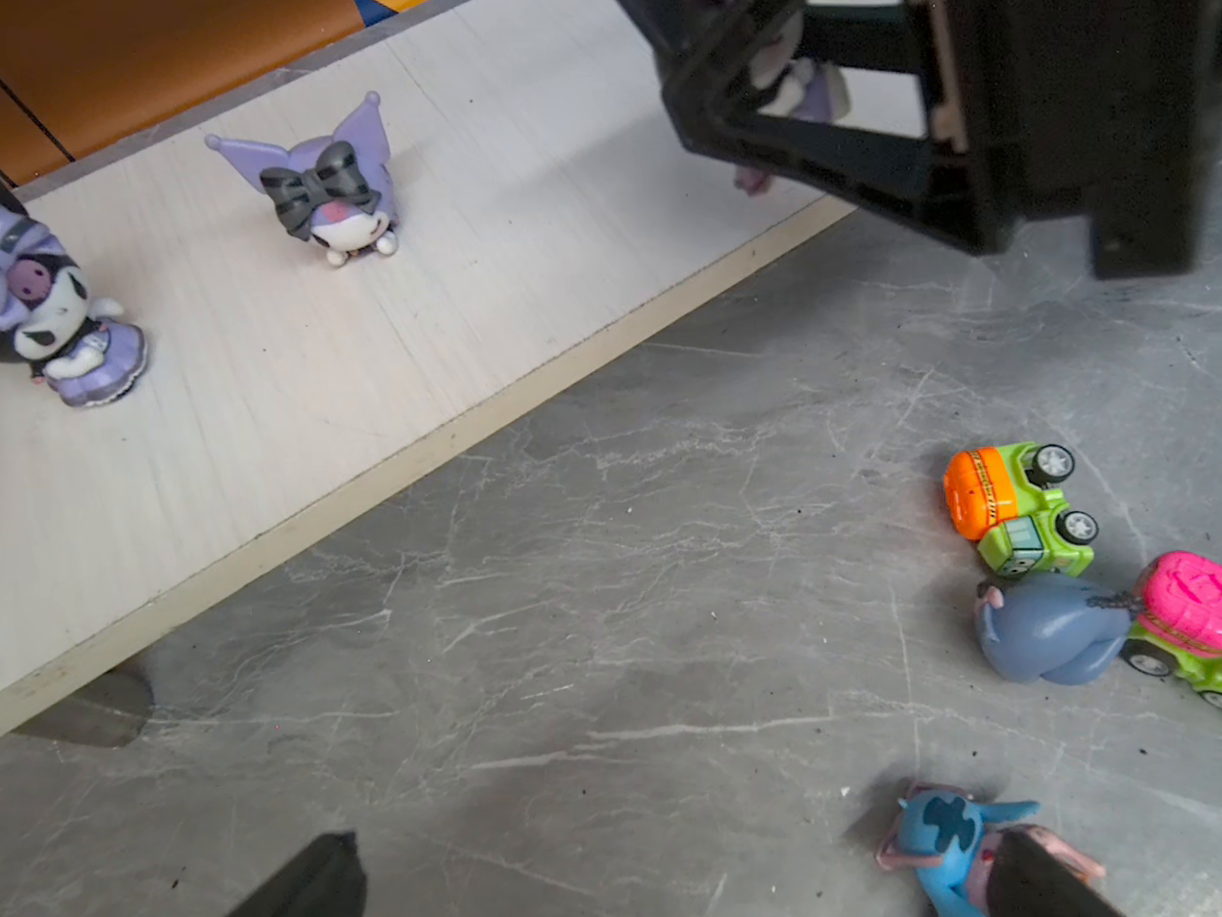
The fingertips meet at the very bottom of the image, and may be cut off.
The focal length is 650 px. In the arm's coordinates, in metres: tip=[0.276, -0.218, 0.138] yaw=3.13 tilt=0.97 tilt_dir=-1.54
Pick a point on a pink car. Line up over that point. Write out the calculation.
Pink car: at (1202, 624)
Spot straight below the gripper: (691, 878)
Error right in the image ≈ 0.158 m
Error up in the image ≈ 0.063 m
Image right, in the arm's axes = (cos(yaw), sin(yaw)) = (cos(3.13), sin(3.13)) = (-1.000, 0.012)
Image up, in the arm's axes = (-sin(yaw), cos(yaw)) = (-0.012, -1.000)
Move = error right · image right + error up · image up = 0.158 · (-1.000, 0.012) + 0.063 · (-0.012, -1.000) = (-0.159, -0.061) m
Goal = tip + move = (0.276, -0.218) + (-0.159, -0.061) = (0.117, -0.279) m
Distance to move = √((-0.159)² + (-0.061)²) = 0.170 m
Lined up before the move (within 0.02 m)? 0.170 ≥ 0.02, so no
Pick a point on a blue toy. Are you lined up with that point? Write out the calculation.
Blue toy: at (952, 845)
Spot straight below the gripper: (691, 878)
Error right in the image ≈ 0.074 m
Error up in the image ≈ 0.007 m
Image right, in the arm's axes = (cos(yaw), sin(yaw)) = (cos(3.13), sin(3.13)) = (-1.000, 0.012)
Image up, in the arm's axes = (-sin(yaw), cos(yaw)) = (-0.012, -1.000)
Move = error right · image right + error up · image up = 0.074 · (-1.000, 0.012) + 0.007 · (-0.012, -1.000) = (-0.074, -0.006) m
Goal = tip + move = (0.276, -0.218) + (-0.074, -0.006) = (0.202, -0.224) m
Distance to move = √((-0.074)² + (-0.006)²) = 0.074 m
Lined up (within 0.02 m)? 0.074 ≥ 0.02, so no
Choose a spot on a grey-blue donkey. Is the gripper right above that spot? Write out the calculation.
Grey-blue donkey: at (1053, 635)
Spot straight below the gripper: (691, 878)
Error right in the image ≈ 0.113 m
Error up in the image ≈ 0.060 m
Image right, in the arm's axes = (cos(yaw), sin(yaw)) = (cos(3.13), sin(3.13)) = (-1.000, 0.012)
Image up, in the arm's axes = (-sin(yaw), cos(yaw)) = (-0.012, -1.000)
Move = error right · image right + error up · image up = 0.113 · (-1.000, 0.012) + 0.060 · (-0.012, -1.000) = (-0.114, -0.059) m
Goal = tip + move = (0.276, -0.218) + (-0.114, -0.059) = (0.162, -0.277) m
Distance to move = √((-0.114)² + (-0.059)²) = 0.128 m
Lined up (within 0.02 m)? 0.128 ≥ 0.02, so no
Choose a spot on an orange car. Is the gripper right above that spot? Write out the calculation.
Orange car: at (1016, 506)
Spot straight below the gripper: (691, 878)
Error right in the image ≈ 0.117 m
Error up in the image ≈ 0.105 m
Image right, in the arm's axes = (cos(yaw), sin(yaw)) = (cos(3.13), sin(3.13)) = (-1.000, 0.012)
Image up, in the arm's axes = (-sin(yaw), cos(yaw)) = (-0.012, -1.000)
Move = error right · image right + error up · image up = 0.117 · (-1.000, 0.012) + 0.105 · (-0.012, -1.000) = (-0.118, -0.104) m
Goal = tip + move = (0.276, -0.218) + (-0.118, -0.104) = (0.158, -0.322) m
Distance to move = √((-0.118)² + (-0.104)²) = 0.157 m
Lined up (within 0.02 m)? 0.157 ≥ 0.02, so no
